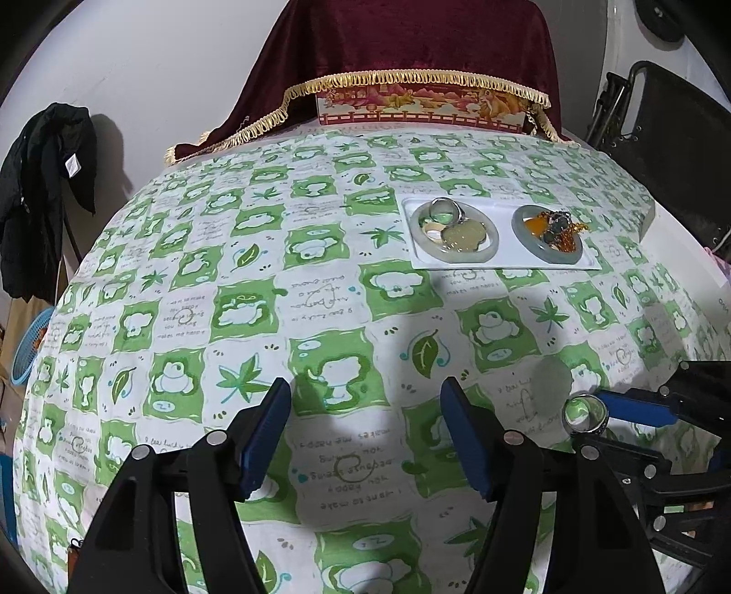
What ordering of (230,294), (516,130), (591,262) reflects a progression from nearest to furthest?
(230,294) < (591,262) < (516,130)

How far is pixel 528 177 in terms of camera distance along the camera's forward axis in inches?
10.95

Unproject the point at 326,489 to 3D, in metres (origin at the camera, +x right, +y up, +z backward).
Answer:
(-0.017, -0.075, -0.101)

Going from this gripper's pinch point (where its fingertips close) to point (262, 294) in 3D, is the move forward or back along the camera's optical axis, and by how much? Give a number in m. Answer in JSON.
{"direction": "forward", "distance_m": 0.034}

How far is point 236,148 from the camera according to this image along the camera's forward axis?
0.36 meters

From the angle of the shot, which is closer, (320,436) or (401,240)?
(320,436)

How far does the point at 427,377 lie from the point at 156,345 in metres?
0.17

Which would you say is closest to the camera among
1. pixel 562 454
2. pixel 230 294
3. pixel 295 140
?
pixel 562 454

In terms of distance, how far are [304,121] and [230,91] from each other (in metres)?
0.29

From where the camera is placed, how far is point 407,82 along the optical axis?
34.8 centimetres

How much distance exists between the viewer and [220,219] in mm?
221

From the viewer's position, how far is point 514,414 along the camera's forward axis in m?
0.12

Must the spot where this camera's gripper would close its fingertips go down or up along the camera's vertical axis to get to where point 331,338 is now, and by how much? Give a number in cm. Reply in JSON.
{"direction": "up", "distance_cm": 2.0}

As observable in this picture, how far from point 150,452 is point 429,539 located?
0.360ft

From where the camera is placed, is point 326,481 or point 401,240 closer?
point 326,481

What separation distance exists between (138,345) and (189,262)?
0.256ft

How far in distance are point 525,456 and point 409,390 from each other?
0.07 meters

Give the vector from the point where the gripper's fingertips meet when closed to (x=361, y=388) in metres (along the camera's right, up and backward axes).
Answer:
(-0.002, -0.002, 0.001)

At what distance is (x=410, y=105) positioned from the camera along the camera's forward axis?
39.3cm

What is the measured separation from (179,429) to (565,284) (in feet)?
0.87

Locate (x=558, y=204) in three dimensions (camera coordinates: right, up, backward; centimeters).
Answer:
(20.7, 11.5, -23.7)

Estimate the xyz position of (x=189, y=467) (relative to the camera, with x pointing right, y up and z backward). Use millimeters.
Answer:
(-49, -43, -57)

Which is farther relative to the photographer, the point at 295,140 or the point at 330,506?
the point at 295,140

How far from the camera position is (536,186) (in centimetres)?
25.2

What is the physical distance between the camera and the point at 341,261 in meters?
0.18

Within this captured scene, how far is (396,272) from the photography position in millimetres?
177

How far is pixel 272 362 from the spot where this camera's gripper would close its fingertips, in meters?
0.05
